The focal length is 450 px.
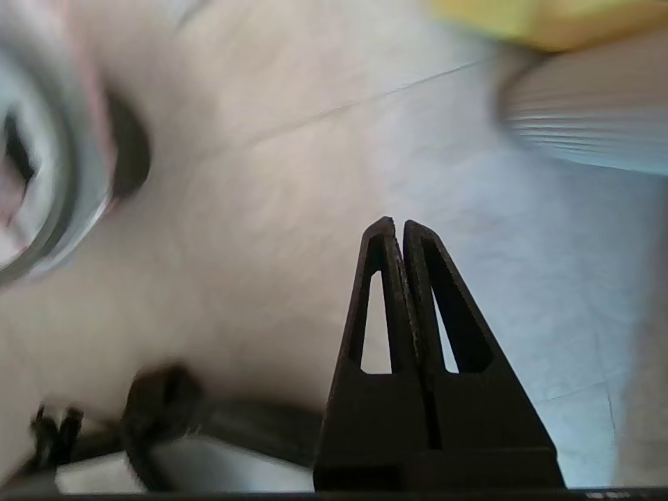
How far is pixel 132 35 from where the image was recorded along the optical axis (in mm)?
623

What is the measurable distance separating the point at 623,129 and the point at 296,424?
0.567 metres

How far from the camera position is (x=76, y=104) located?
0.413 meters

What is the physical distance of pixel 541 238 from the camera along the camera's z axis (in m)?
0.700

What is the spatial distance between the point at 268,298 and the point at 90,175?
34.7 centimetres

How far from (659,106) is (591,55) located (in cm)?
13.7

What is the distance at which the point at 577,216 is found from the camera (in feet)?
2.267

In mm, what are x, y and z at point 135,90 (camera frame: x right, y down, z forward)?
(-276, -223, 641)

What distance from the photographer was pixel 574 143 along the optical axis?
45.9 cm

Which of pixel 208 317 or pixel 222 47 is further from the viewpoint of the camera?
pixel 208 317

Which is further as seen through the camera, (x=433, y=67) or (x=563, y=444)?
(x=563, y=444)

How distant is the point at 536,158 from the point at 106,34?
2.098 ft

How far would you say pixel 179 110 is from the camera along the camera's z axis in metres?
0.649

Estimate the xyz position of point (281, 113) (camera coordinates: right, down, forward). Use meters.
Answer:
(-0.075, -0.198, 0.651)

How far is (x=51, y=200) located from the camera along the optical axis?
41.2 cm

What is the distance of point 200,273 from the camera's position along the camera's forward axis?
0.707 m

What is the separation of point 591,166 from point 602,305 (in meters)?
0.239

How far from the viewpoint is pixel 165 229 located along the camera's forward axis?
0.688 m

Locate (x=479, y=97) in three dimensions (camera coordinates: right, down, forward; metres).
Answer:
(0.215, -0.226, 0.645)

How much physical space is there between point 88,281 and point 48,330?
0.107 m
